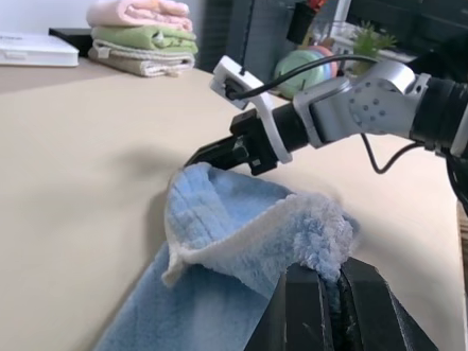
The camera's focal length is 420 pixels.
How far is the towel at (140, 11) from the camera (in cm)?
72.7
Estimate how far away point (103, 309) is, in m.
0.256
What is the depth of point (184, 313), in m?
0.244
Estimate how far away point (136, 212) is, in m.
0.354
